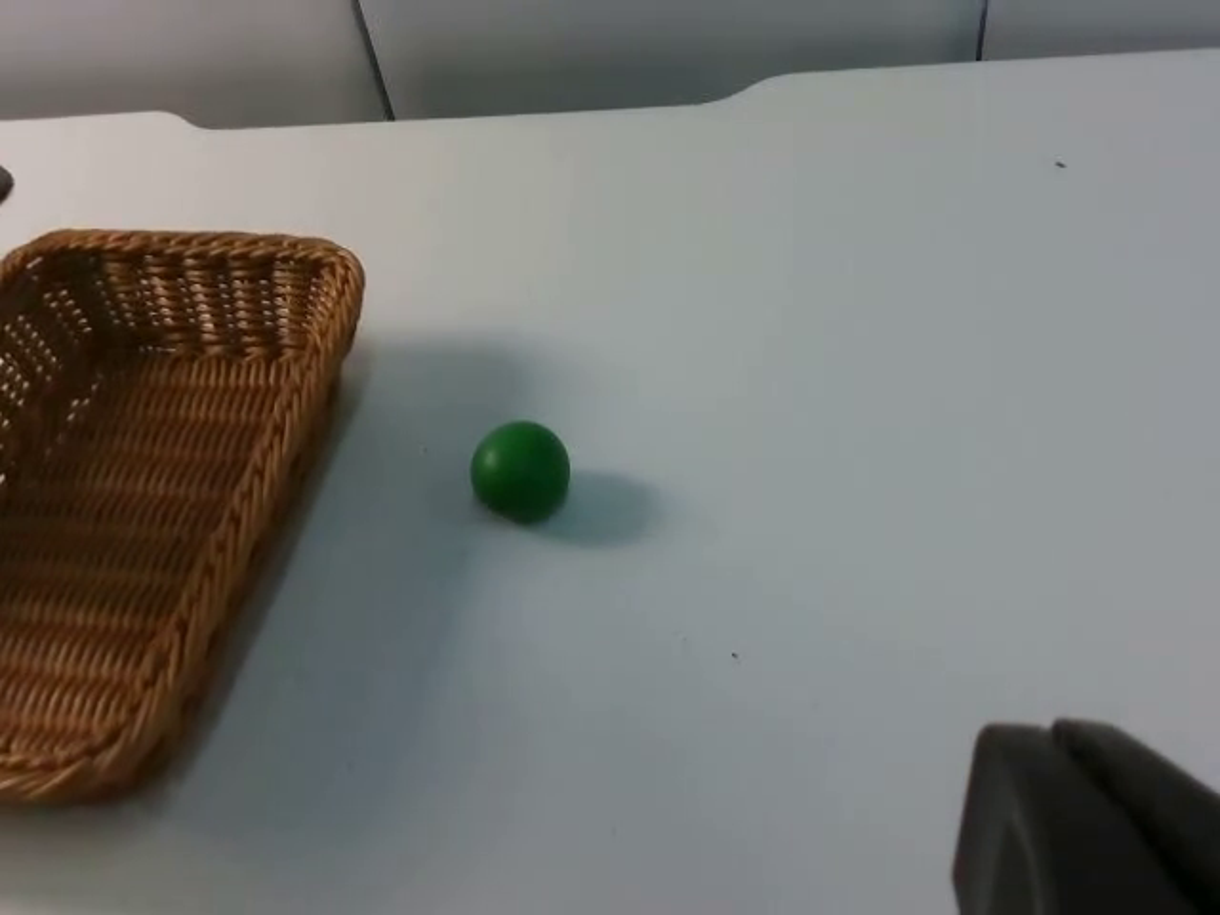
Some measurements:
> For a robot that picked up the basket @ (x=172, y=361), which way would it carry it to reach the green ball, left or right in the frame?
right
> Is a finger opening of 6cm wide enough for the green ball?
Yes
